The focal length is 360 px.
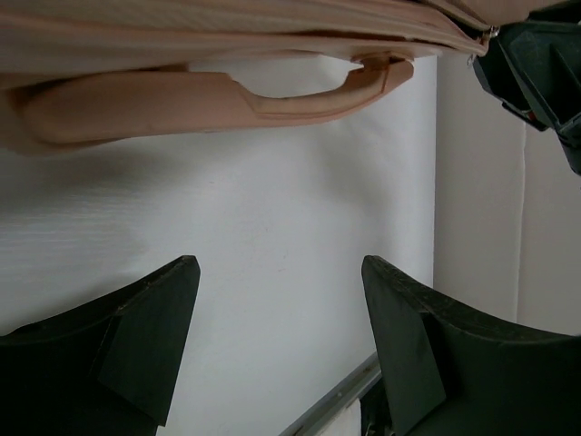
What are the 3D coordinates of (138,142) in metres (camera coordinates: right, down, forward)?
(-0.066, -0.034, 0.150)

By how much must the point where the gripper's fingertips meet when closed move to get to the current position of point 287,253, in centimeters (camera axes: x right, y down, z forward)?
(0.2, 0.5, 9.7)

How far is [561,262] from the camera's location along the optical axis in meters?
0.592

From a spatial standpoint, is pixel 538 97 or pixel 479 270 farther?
pixel 479 270

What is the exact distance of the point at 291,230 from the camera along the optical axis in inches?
9.85

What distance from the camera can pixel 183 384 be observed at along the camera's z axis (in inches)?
6.85

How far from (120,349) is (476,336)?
0.077m

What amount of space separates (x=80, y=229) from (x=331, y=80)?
23.0cm

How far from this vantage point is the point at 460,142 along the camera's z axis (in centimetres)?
67.6

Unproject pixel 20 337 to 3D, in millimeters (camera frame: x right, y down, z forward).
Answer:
(-51, 21, 65)

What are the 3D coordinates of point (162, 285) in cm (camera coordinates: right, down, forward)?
(-4.0, 1.9, 11.0)

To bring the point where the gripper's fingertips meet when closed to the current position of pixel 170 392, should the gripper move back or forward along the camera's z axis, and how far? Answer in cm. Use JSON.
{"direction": "back", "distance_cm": 3.3}

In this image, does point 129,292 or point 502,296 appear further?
point 502,296

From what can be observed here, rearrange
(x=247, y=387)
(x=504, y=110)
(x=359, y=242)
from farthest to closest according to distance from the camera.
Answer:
(x=504, y=110), (x=359, y=242), (x=247, y=387)

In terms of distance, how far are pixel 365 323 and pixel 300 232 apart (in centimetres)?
16.3

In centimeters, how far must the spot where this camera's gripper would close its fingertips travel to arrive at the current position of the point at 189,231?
5.3

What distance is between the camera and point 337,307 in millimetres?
314

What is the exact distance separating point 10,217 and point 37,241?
0.011 meters

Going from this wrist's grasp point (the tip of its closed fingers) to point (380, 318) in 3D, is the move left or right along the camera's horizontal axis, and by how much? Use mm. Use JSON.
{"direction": "right", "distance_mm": 36}

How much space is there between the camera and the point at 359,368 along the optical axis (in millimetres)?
360

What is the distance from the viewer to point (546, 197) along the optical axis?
0.602m

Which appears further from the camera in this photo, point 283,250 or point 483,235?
point 483,235

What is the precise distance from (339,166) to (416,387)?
0.788ft

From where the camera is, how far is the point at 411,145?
1.645 feet

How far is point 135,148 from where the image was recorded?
149mm

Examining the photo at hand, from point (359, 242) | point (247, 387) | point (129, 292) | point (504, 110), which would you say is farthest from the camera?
point (504, 110)

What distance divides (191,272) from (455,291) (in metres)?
0.660
